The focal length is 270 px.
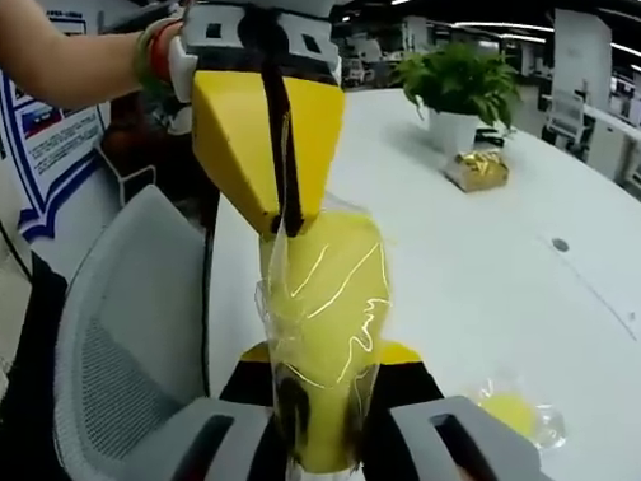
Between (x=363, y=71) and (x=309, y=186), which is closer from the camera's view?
(x=309, y=186)

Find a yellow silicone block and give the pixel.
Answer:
[327, 299]

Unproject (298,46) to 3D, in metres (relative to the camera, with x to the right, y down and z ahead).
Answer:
(-0.010, -0.081, 0.091)

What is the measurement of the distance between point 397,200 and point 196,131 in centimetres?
50.1

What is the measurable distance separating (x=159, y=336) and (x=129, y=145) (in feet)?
6.201

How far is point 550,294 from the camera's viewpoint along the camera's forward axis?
28.6 centimetres

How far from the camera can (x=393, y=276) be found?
0.375m

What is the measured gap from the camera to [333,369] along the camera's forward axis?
0.067 metres

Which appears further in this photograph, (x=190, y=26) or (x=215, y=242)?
(x=215, y=242)

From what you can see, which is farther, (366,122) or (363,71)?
(363,71)

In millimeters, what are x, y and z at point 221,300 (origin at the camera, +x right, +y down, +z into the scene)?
(-147, 92, 376)

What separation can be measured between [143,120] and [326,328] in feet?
7.062

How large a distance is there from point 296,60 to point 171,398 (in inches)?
13.07

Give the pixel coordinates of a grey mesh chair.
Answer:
(113, 337)

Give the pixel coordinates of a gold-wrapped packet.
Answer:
(476, 172)

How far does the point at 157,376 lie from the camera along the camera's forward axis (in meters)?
0.239

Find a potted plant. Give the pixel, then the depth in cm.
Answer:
[463, 89], 52.3 cm

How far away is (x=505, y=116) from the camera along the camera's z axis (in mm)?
558

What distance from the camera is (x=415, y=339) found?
29.3 cm

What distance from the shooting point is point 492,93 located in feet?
1.680

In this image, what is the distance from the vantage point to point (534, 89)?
315.7cm
